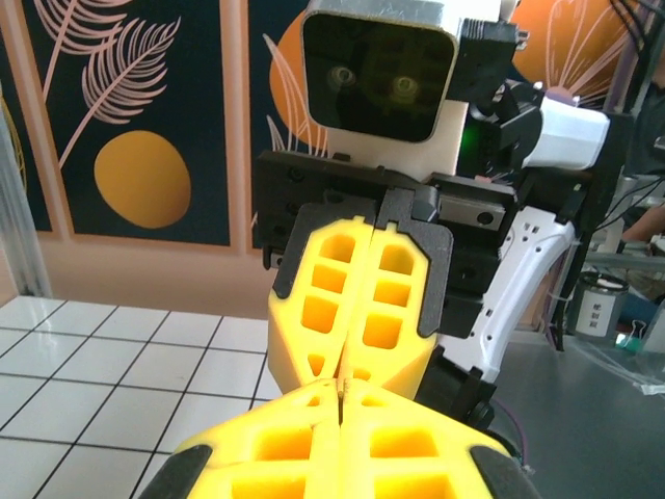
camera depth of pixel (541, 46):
60.2 centimetres
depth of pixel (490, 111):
25.2 centimetres
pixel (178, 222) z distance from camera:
77.2 centimetres
